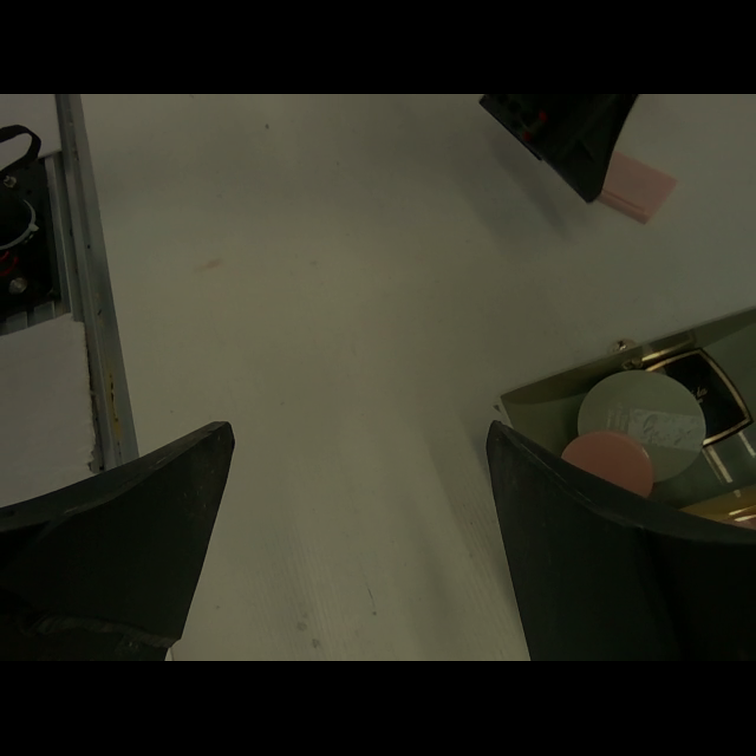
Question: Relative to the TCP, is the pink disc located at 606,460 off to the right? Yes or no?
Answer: yes

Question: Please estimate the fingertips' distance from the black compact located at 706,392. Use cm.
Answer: 29.0 cm

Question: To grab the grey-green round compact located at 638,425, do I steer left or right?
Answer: right

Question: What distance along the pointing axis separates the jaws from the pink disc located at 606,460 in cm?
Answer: 6.9 cm

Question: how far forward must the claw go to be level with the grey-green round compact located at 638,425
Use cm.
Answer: 9.1 cm

